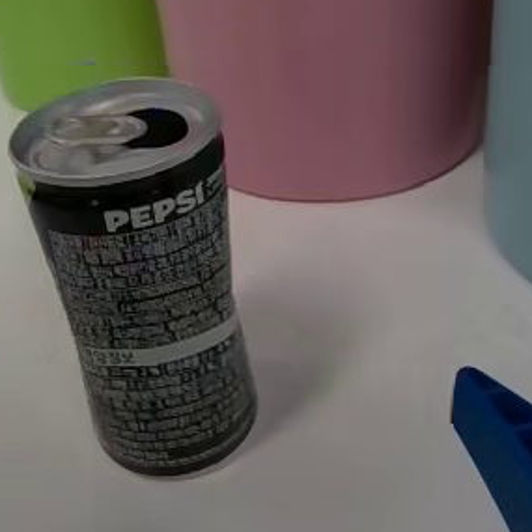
**Find the depth of the can.
A) 3.0 inches
B) 4.4 inches
C) 6.4 inches
D) 9.2 inches**
C

**Measure the can for me, longest side.
A) 10.7 inches
B) 6.9 inches
C) 4.4 inches
D) 2.8 inches**
C

**The can less wide than 4 inches?
A) Yes
B) No**
A

